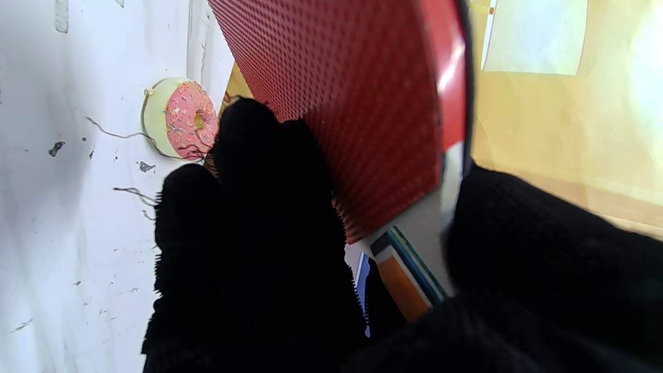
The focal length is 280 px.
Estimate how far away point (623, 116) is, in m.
0.477
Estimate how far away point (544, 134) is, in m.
0.477
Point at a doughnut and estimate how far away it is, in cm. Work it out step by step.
Position in the image: (180, 123)
Endpoints: (180, 77), (180, 158)
Size in pixels = 158 - 77 = 81 px
Actual size ~ 8.1 cm
Distance from the camera = focal length * actual size / size in pixels = 280 * 8.1 / 81 = 28.0 cm
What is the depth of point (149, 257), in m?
0.327
